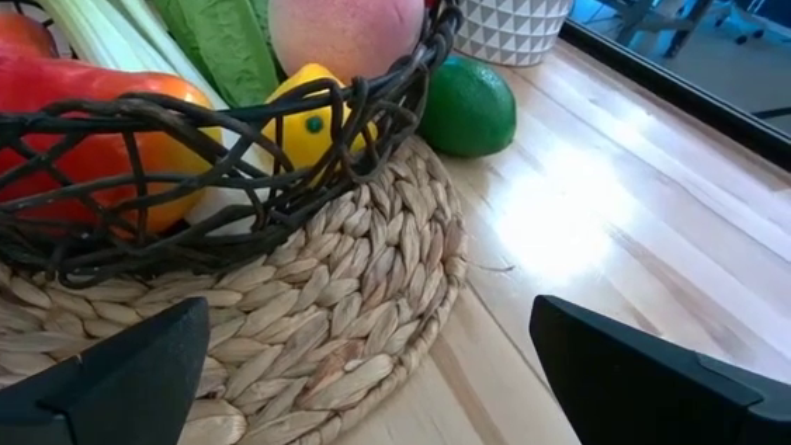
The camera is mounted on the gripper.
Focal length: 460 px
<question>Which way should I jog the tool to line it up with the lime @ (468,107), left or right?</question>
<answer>right</answer>
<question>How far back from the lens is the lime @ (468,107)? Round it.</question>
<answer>approximately 30 cm</answer>
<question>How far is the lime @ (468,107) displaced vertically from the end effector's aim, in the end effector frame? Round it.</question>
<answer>up 4 cm</answer>
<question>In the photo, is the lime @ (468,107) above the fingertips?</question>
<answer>yes</answer>
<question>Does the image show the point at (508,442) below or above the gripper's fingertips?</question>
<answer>below</answer>
